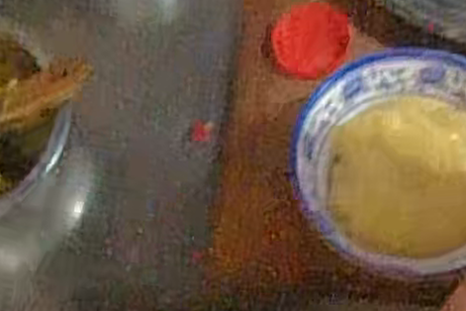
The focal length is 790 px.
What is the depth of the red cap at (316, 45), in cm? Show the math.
Endpoints: (269, 39), (352, 39)
Actual size ≈ 7.4 cm
Apparent size = 352 - 269 = 83 px
Depth = focal length * actual size / apparent size = 790 * 7.4 / 83 = 70.4 cm
